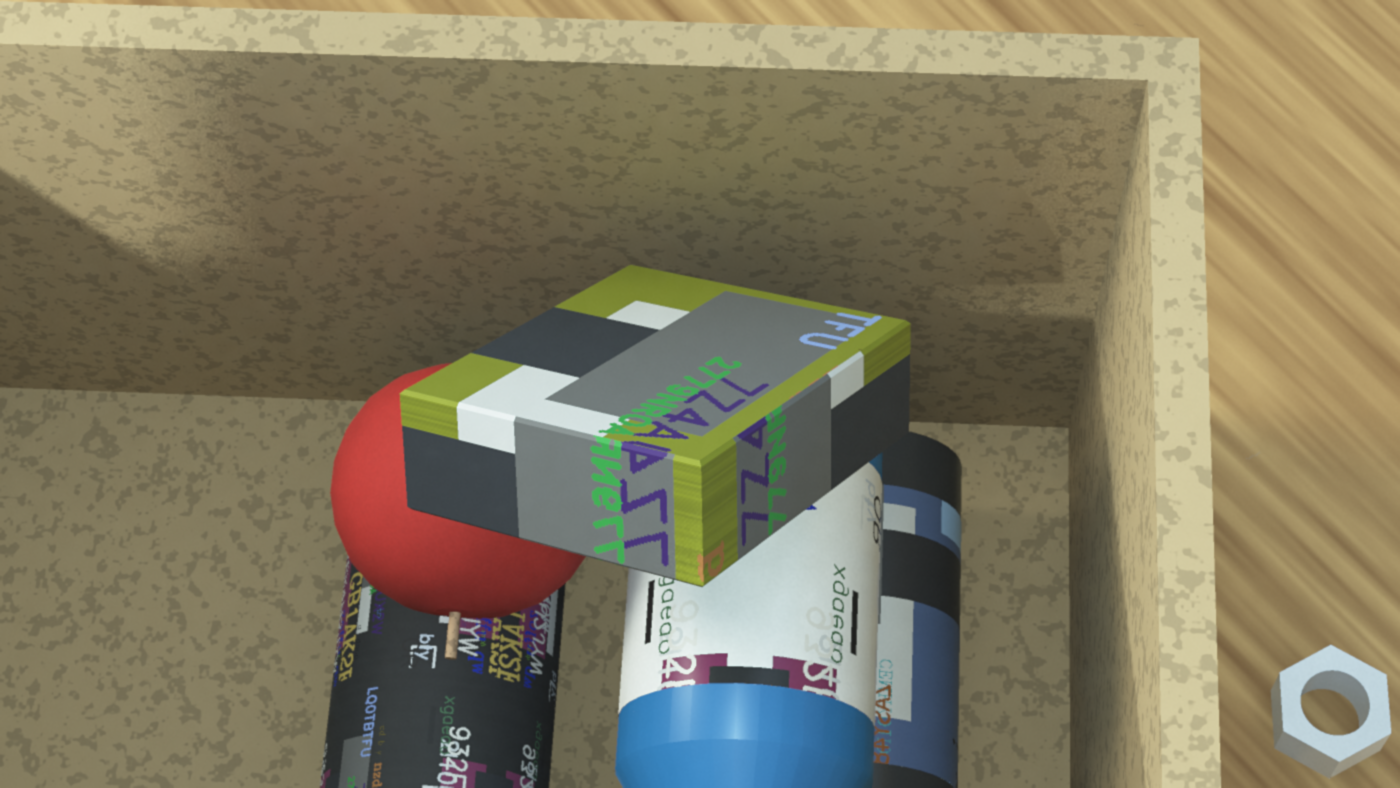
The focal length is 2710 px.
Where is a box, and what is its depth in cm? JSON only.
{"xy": [657, 421], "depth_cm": 52.0}
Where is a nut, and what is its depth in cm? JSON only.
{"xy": [1340, 680], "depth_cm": 66.0}
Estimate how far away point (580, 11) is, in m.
0.760
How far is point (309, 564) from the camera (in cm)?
68.6
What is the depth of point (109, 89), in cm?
57.1
